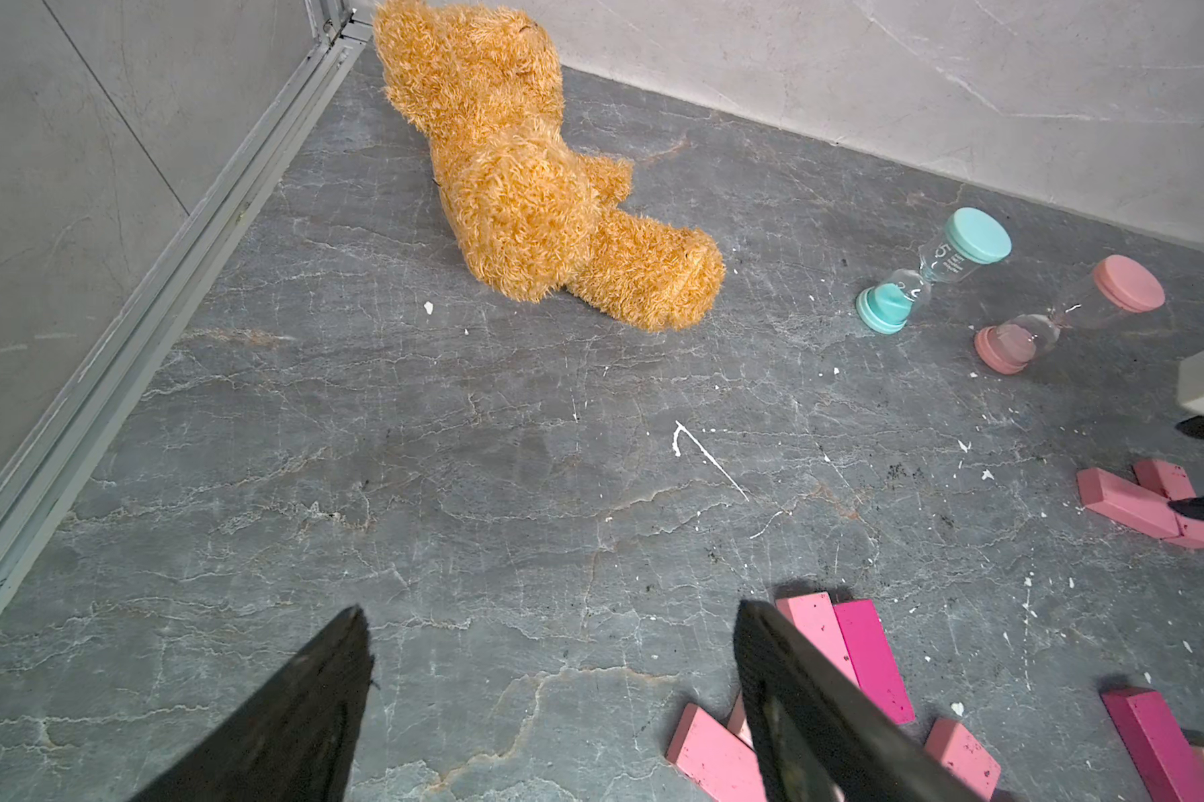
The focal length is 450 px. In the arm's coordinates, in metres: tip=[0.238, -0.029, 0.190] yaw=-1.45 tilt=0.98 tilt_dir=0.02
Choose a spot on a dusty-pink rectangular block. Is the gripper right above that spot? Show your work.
Dusty-pink rectangular block: pixel (807, 610)
Going straight down, the gripper lands at: (509, 642)
Offset right in the image: about 0.177 m
Offset up in the image: about 0.016 m
Image right, in the arm's axes = (cos(yaw), sin(yaw)) = (cos(-1.45), sin(-1.45)) = (0.121, -0.993)
Image up, in the arm's axes = (-sin(yaw), cos(yaw)) = (0.993, 0.121)
Move = offset right * image right + offset up * image up = 0.177 * (0.121, -0.993) + 0.016 * (0.993, 0.121) = (0.037, -0.174) m
Target = tip + move = (0.238, -0.029) + (0.037, -0.174) = (0.275, -0.203) m
Distance to move = sqrt(0.037^2 + (-0.174)^2) = 0.178 m
Lined up (within 0.02 m)? 0.178 >= 0.02, so no
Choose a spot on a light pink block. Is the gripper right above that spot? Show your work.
Light pink block: pixel (955, 747)
Going straight down, the gripper lands at: (509, 642)
Offset right in the image: about 0.249 m
Offset up in the image: about -0.048 m
Image right, in the arm's axes = (cos(yaw), sin(yaw)) = (cos(-1.45), sin(-1.45)) = (0.121, -0.993)
Image up, in the arm's axes = (-sin(yaw), cos(yaw)) = (0.993, 0.121)
Move = offset right * image right + offset up * image up = 0.249 * (0.121, -0.993) + (-0.048) * (0.993, 0.121) = (-0.018, -0.253) m
Target = tip + move = (0.238, -0.029) + (-0.018, -0.253) = (0.220, -0.282) m
Distance to move = sqrt((-0.018)^2 + (-0.253)^2) = 0.254 m
Lined up (within 0.02 m)? 0.254 >= 0.02, so no
